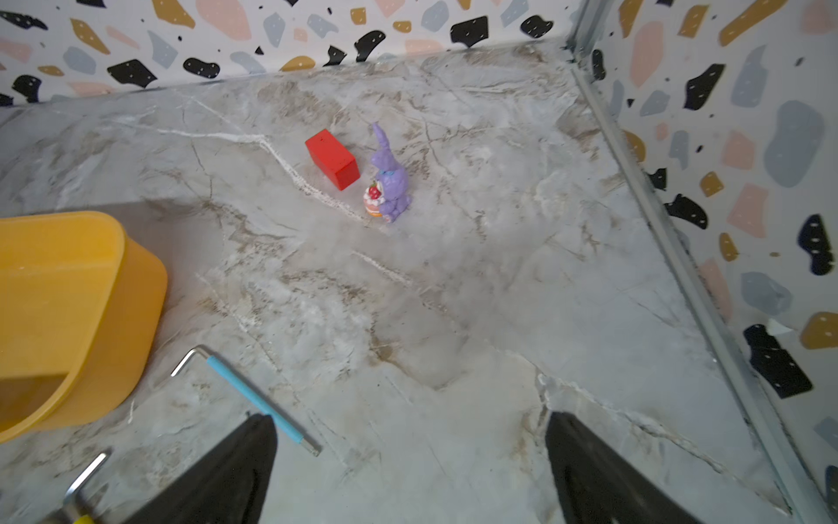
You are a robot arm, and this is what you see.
**Question:** distance camera the shallow yellow-orange plastic storage box
a) 11.4 inches
b) 7.2 inches
**Answer:** a) 11.4 inches

**Question:** What is the length of the small red block at its widest or tallest, whichever is longer?
a) 1.2 inches
b) 2.5 inches
**Answer:** b) 2.5 inches

**Question:** what depth is the small red block at
a) 12.2 inches
b) 6.3 inches
c) 3.3 inches
**Answer:** a) 12.2 inches

**Question:** Looking at the small red block, how wide is it?
a) 1.3 inches
b) 3.2 inches
c) 2.0 inches
**Answer:** a) 1.3 inches

**Question:** How far is the small red block at column 333, row 157 to the shallow yellow-orange plastic storage box at column 83, row 282?
a) 10.7 inches
b) 3.6 inches
c) 7.4 inches
d) 5.2 inches
**Answer:** a) 10.7 inches

